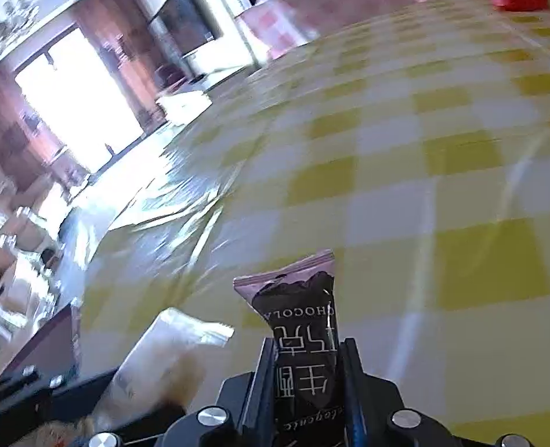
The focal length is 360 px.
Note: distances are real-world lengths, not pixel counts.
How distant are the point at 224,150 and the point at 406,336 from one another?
0.357m

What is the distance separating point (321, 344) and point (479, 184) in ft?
0.533

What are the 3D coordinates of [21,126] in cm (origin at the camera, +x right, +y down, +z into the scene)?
(-365.5, -148.4, 402.7)

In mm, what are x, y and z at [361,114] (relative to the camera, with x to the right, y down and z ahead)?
(88, -117, 356)

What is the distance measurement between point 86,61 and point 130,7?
101.0 cm

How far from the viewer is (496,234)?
16.4 cm

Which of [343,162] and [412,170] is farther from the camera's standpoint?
[343,162]

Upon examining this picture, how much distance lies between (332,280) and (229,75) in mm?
3288

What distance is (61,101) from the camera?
4.271 m

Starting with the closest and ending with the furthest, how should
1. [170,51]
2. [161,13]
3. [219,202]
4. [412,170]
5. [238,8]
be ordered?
[412,170] → [219,202] → [238,8] → [161,13] → [170,51]

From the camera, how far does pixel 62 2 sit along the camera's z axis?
340.4 centimetres

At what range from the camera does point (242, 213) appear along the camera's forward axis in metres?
0.298

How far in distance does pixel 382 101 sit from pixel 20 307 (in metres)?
2.226

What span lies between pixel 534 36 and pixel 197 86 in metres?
3.567

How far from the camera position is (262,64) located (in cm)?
286.5

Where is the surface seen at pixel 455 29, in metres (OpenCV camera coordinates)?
(0.306, -0.356, 0.509)

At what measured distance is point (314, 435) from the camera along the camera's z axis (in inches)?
3.54

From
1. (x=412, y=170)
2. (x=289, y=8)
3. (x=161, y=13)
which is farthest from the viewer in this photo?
(x=161, y=13)

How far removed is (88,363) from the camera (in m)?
0.246

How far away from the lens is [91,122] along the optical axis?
4601 millimetres

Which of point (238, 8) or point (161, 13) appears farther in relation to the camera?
point (161, 13)

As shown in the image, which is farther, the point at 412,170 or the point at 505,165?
the point at 412,170

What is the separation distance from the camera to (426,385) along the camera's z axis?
12.5cm
